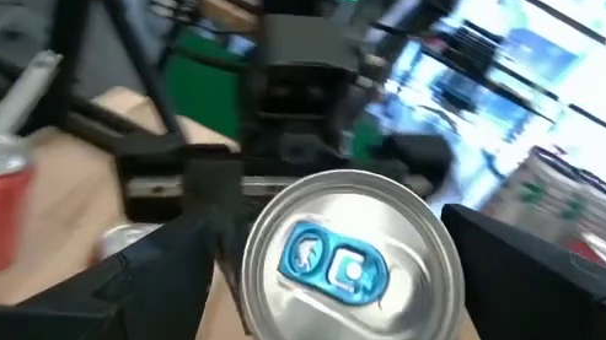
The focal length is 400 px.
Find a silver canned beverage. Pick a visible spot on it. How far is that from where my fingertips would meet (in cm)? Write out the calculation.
Where the fingertips would meet: pixel (340, 222), depth ≈ 10.9 cm
Silver canned beverage: pixel (354, 282), depth ≈ 9.1 cm
Ahead = object depth - fingertip depth = 9.1 - 10.9 = -1.8 cm
Right of the fingertips ≈ 0.2 cm
Down from the fingertips ≈ 1.1 cm
Distance = sqrt(ahead^2 + right^2 + down^2) = sqrt((-1.8)^2 + 0.2^2 + 1.1^2) = 2.1 cm
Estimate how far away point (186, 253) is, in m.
0.080
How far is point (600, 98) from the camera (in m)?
3.871
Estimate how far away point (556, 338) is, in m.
0.066
